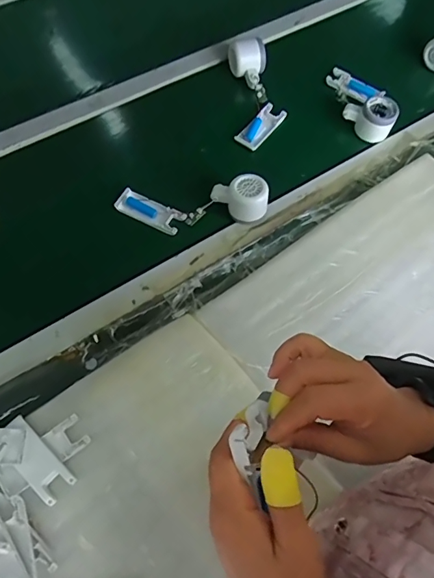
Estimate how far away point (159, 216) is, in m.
0.623
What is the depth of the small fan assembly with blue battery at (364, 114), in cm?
75.8
